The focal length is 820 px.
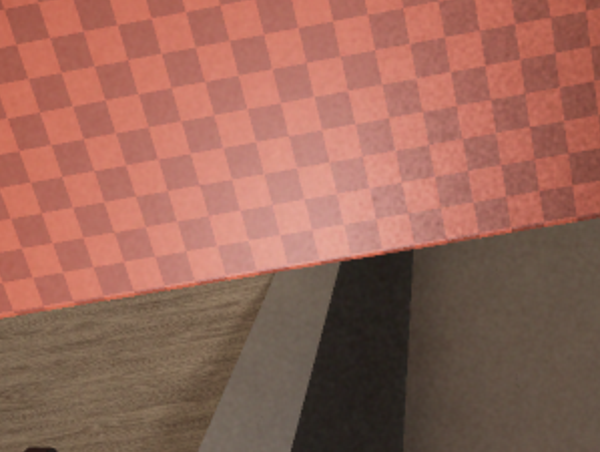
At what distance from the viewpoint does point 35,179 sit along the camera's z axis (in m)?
0.30

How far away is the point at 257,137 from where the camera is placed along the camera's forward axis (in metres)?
0.29

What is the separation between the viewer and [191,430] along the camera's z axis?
4.624 ft

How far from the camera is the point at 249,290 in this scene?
130.0cm

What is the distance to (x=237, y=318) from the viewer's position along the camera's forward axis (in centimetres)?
132.1

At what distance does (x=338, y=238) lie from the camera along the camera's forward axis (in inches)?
11.59
